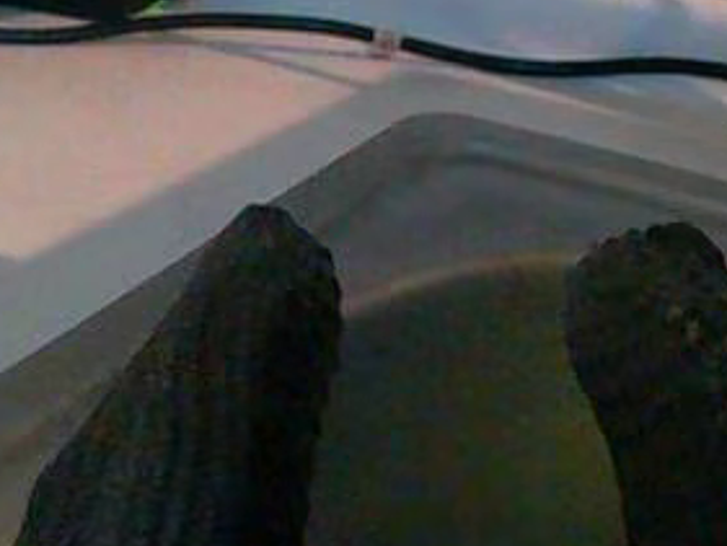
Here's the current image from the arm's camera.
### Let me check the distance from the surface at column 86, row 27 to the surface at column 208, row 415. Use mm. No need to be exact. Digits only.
339

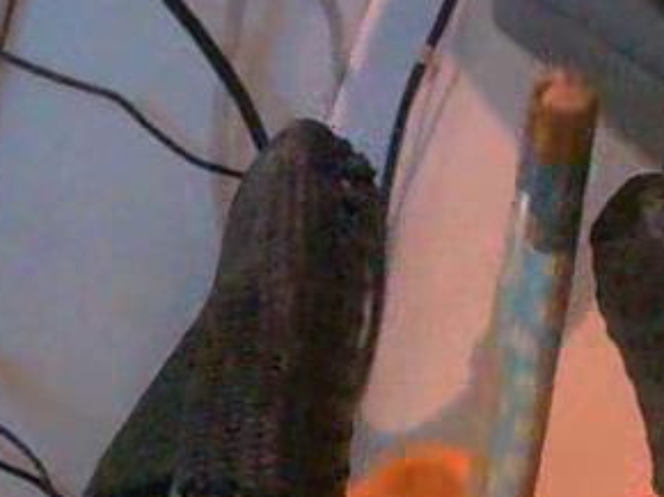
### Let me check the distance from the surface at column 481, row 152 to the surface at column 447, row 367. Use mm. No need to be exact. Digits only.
87

